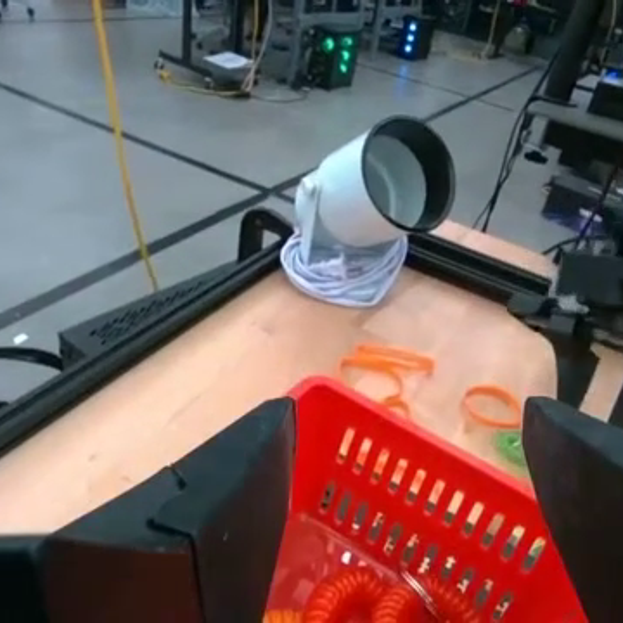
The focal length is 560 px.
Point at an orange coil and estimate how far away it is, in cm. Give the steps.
Position in the image: (345, 596)
Opposite edges: (310, 595), (381, 595)
Span in pixels = 381 - 310 = 71 px
True span ≈ 2.3 cm
Depth = focal length × true span / span in pixels = 560 × 2.3 / 71 = 18.1 cm
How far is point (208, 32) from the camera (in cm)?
467.4
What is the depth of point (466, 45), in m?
6.071
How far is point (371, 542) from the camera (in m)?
0.204
